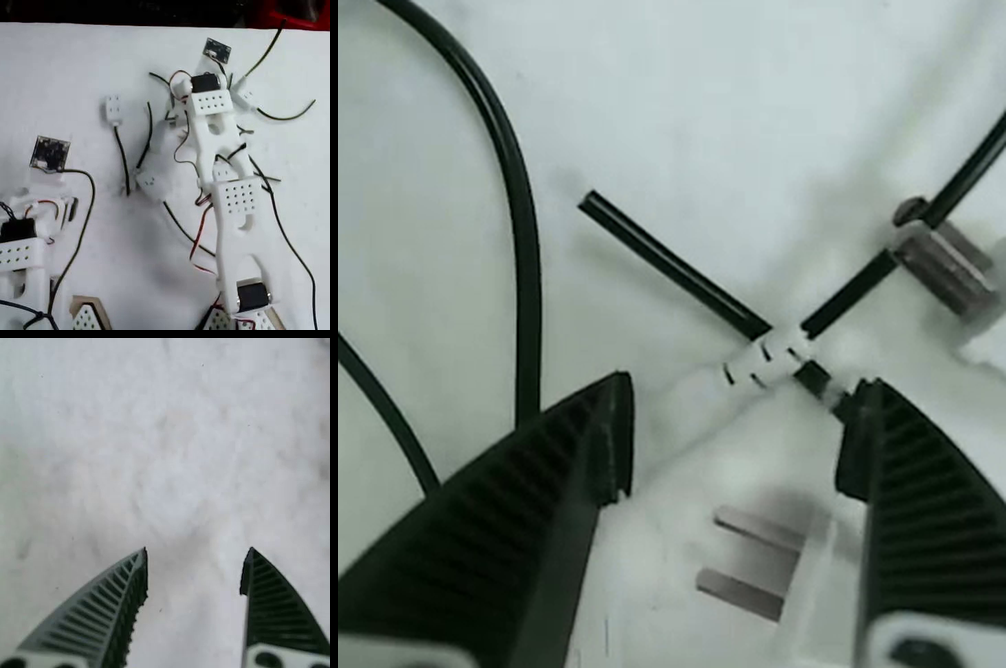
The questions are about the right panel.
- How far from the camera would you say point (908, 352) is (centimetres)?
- Somewhere near 13.2 cm.
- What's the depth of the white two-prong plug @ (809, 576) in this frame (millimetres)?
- It's 140 mm away.
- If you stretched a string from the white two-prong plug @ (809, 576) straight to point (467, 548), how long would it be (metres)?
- Close to 0.068 m.
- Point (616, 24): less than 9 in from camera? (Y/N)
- Y.
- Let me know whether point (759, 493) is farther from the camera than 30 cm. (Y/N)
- N.
